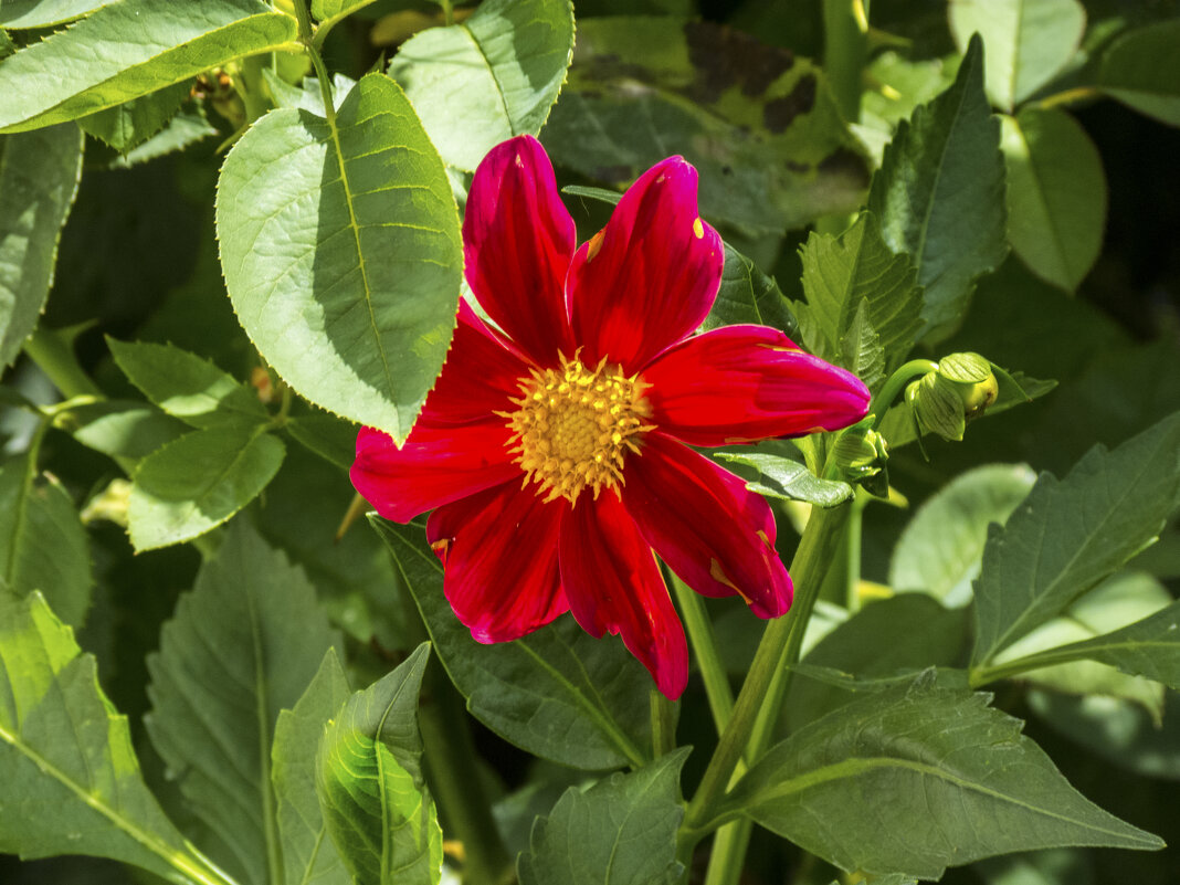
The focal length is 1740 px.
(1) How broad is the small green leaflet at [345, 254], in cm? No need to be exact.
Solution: 3 cm.
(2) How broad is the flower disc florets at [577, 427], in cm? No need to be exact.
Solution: 2 cm.
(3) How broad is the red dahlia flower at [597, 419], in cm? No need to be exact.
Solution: 8 cm.
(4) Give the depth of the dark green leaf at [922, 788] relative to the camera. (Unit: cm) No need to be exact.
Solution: 26 cm.
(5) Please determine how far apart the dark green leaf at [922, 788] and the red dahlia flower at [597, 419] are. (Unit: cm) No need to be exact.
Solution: 8 cm.
